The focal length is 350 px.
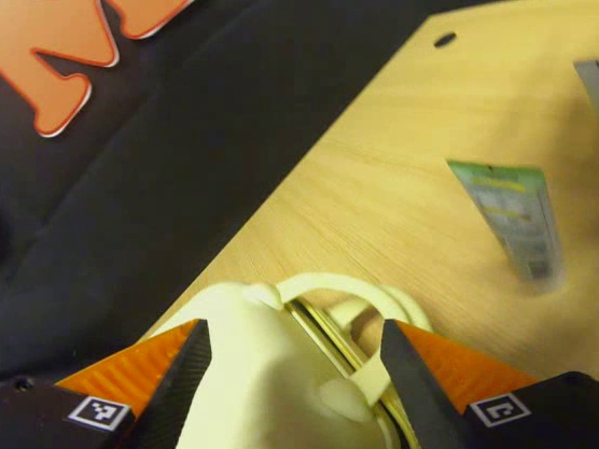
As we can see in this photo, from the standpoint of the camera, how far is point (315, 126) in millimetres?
608

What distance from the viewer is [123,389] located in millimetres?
85

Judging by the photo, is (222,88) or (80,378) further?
(222,88)

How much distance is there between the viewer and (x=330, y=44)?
1.713 ft

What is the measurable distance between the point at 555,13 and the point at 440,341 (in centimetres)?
47.6

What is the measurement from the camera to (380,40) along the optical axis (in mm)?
522

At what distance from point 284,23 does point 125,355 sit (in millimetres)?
582

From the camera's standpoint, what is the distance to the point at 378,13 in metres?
0.484

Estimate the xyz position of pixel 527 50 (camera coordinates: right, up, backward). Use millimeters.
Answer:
(278, 223, -294)

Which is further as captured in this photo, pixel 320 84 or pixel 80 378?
pixel 320 84

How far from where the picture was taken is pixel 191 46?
48.5cm

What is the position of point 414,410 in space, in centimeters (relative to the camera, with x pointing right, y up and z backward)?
(3.7, -7.1, -9.4)

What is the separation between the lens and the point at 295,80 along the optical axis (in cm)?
55.8

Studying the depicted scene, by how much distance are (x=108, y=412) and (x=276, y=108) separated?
586 millimetres

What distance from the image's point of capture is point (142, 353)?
0.358 ft

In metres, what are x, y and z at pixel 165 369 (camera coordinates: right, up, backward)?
(-0.044, -0.058, -0.102)

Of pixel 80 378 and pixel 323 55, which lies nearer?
pixel 80 378

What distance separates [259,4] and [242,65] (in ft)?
0.411

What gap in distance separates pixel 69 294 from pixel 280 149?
562mm

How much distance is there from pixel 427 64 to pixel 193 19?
398 millimetres

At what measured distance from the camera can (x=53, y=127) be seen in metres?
0.455
